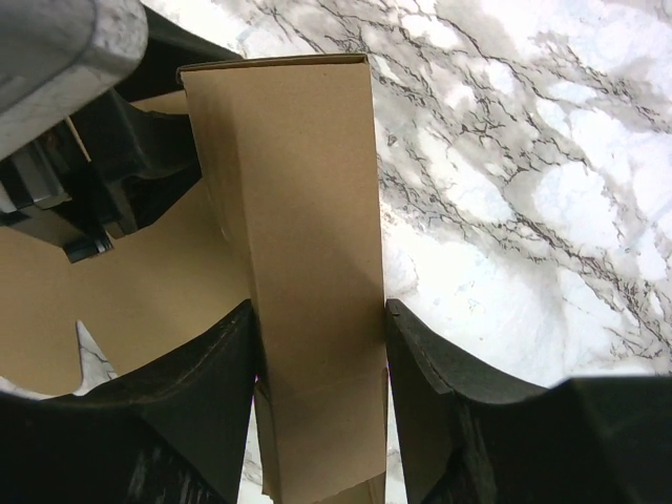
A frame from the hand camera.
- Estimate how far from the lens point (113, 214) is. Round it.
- ~14 cm
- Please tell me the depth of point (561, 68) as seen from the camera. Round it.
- ~24 cm
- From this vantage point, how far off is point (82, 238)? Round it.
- ~15 cm
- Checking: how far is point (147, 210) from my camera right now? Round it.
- ~18 cm
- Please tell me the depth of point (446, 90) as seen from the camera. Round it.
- ~23 cm
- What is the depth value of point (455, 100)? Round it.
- ~23 cm
